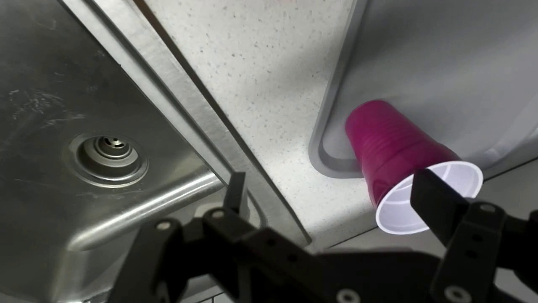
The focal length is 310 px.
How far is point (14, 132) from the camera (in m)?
0.414
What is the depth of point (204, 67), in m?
0.272
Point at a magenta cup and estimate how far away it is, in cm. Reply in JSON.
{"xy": [395, 148], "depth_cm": 26.5}
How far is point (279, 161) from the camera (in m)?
0.365
